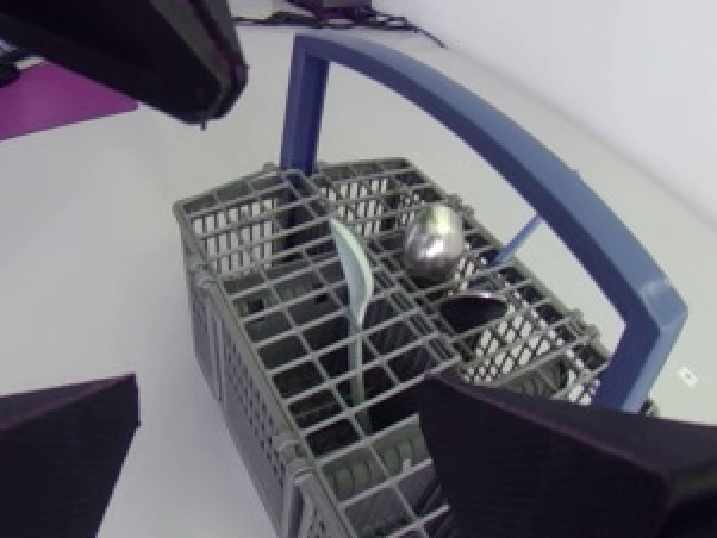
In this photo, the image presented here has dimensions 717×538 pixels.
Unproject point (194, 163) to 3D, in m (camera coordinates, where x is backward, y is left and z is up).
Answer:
(-0.524, 0.165, 0.108)

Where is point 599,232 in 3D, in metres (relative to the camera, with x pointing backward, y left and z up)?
(-0.132, -0.064, 0.009)

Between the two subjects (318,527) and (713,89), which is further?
(713,89)

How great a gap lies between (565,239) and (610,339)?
0.318 m

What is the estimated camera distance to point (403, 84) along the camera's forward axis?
0.600 feet

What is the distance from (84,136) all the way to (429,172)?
1.275 feet

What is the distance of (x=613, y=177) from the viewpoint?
625mm

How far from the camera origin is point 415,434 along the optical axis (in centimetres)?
18.6

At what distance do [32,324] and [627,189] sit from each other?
0.643 metres

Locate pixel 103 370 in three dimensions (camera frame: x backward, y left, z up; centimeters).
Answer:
(-32.5, 16.6, -6.9)

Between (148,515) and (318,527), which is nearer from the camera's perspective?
(318,527)

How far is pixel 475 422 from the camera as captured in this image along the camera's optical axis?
3.63 inches

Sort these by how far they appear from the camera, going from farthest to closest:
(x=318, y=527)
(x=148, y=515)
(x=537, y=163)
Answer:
(x=148, y=515) > (x=318, y=527) > (x=537, y=163)

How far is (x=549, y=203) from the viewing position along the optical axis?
0.141 meters

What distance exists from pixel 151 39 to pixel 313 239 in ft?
0.642

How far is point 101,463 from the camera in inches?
3.29

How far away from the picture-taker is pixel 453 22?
886 millimetres

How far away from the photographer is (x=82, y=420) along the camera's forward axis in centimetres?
7.6

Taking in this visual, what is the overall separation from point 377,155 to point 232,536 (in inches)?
16.72

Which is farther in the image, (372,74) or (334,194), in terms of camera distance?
(334,194)

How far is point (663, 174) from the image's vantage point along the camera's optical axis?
2.074 ft

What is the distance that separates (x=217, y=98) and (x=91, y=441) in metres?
0.060

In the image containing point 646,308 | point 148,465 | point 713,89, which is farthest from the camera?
point 713,89
